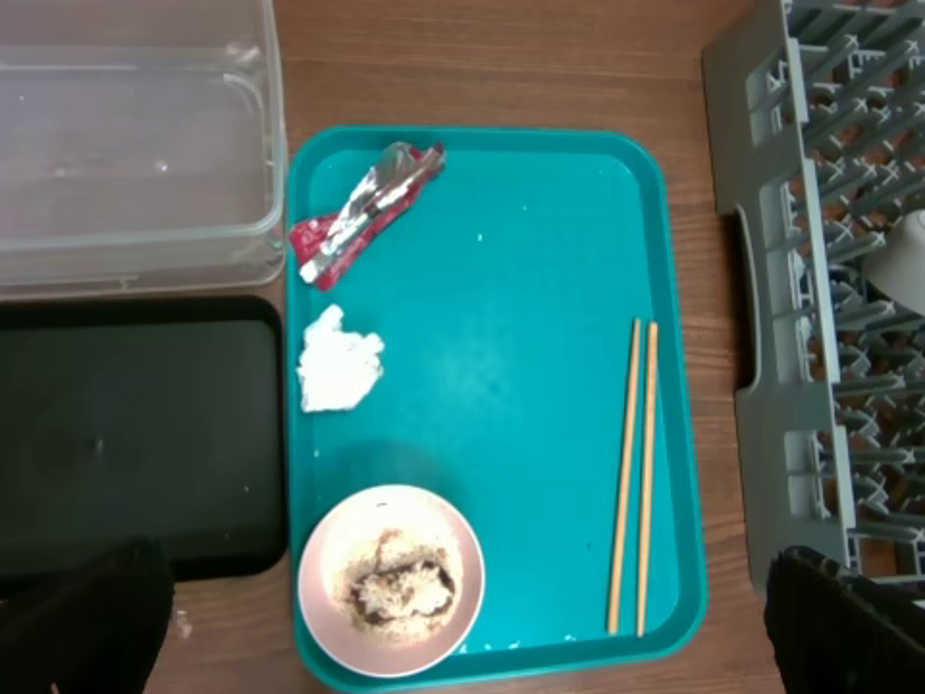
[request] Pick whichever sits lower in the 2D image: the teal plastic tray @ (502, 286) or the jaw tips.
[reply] the jaw tips
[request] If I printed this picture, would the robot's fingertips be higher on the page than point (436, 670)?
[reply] yes
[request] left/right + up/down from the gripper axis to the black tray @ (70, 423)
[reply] left by 27.9 cm and down by 16.4 cm
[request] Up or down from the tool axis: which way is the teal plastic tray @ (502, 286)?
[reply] down
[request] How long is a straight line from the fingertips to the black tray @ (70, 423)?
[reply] about 43.6 cm
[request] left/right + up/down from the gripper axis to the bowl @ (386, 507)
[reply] left by 5.9 cm and down by 21.5 cm
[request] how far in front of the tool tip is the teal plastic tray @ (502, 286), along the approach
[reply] about 39.8 cm
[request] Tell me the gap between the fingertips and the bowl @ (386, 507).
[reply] about 34.9 cm
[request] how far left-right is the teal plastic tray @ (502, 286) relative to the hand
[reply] right by 2.3 cm
